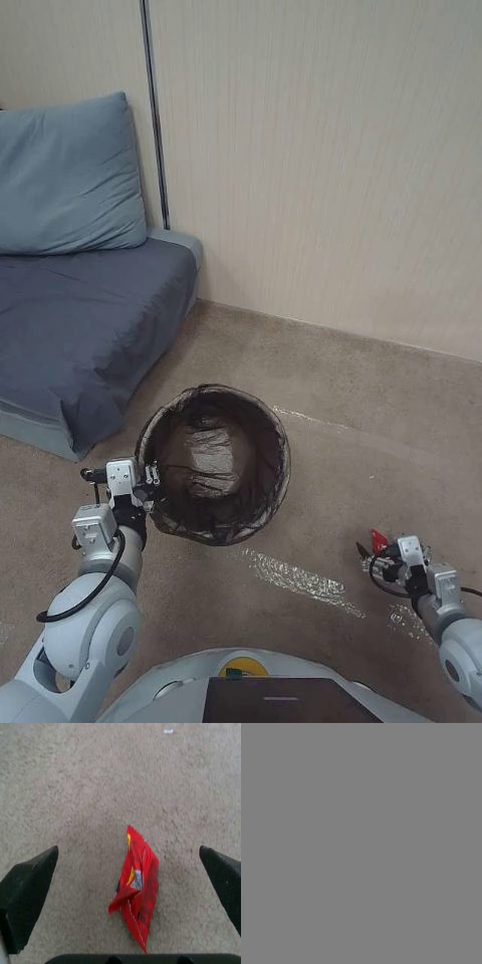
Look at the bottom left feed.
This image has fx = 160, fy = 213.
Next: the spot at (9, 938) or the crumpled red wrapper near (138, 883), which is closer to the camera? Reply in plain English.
The spot at (9, 938), I think.

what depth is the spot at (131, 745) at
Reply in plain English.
9.7 in or so.

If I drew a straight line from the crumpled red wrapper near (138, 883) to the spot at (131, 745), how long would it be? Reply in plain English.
Straight line: 6.5 in.

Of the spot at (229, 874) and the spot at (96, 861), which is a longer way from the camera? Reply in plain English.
The spot at (96, 861), by depth.

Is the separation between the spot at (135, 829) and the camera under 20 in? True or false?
True

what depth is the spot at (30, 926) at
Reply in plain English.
I'd say 3.3 in.

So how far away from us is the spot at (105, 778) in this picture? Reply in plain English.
Close to 8.6 in.

